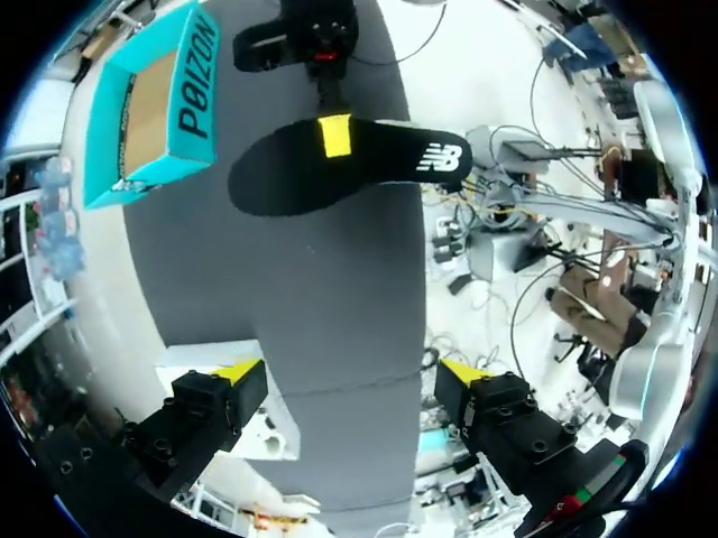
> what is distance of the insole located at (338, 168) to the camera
20.1 centimetres
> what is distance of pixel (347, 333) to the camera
52.1 centimetres
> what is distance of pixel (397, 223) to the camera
46.0 centimetres
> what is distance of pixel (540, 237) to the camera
94.5 centimetres
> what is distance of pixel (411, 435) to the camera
68.2 centimetres
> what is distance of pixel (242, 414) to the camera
7.7 centimetres
